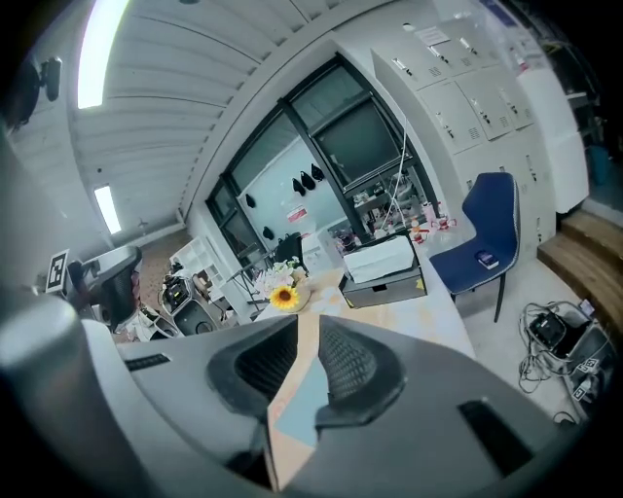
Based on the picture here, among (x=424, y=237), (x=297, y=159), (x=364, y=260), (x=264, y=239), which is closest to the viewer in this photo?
(x=364, y=260)

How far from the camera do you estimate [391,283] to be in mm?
305

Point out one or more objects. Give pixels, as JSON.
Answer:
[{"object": "notebook", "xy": [297, 408]}]

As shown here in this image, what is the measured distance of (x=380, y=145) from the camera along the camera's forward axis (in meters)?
1.444

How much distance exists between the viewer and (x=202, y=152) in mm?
1924

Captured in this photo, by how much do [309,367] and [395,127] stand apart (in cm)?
190.3

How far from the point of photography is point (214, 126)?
63.35 inches

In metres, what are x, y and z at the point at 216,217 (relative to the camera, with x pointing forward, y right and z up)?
(3.125, -2.179, 0.659)

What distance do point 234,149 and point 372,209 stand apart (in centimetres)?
234.1

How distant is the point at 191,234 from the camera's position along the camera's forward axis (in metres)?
3.435

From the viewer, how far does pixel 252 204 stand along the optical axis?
246.8cm

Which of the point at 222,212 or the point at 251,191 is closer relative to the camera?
the point at 251,191

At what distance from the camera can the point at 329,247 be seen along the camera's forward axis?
1559 millimetres

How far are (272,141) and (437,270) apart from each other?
2.472m

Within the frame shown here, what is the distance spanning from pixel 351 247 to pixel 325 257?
1.459 feet

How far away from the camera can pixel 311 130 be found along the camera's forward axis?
1497 millimetres

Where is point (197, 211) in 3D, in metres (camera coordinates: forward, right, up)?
(2.857, -2.553, 0.771)

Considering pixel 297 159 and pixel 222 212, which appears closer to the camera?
pixel 297 159
